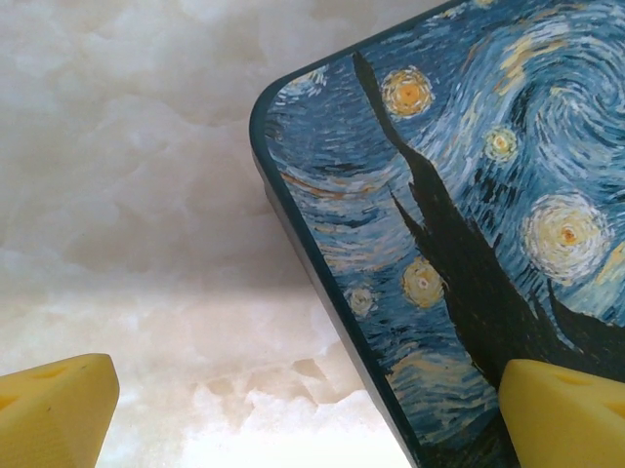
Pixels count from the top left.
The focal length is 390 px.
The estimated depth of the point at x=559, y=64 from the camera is 10.0 centimetres.
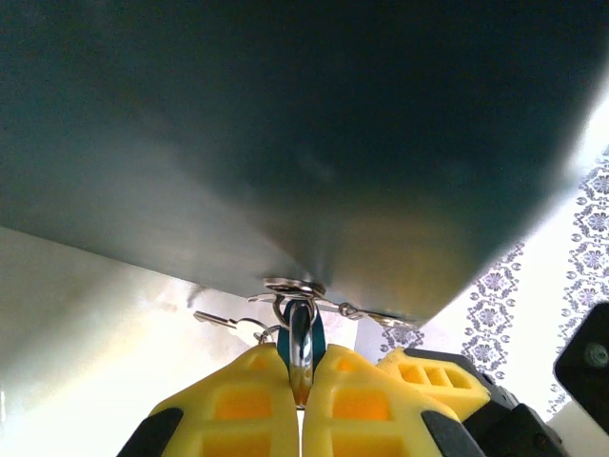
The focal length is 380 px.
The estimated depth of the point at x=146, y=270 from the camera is 11.4 centimetres.
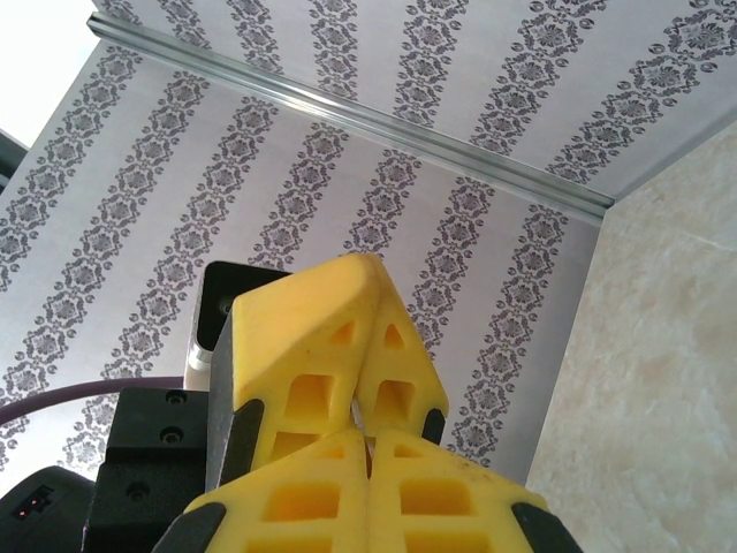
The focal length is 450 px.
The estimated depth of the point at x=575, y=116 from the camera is 61.1 centimetres.
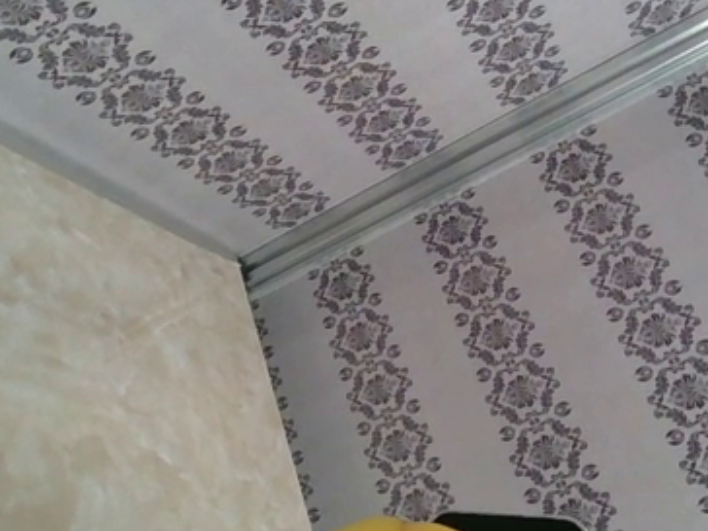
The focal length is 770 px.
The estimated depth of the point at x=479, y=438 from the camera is 71.1 centimetres.
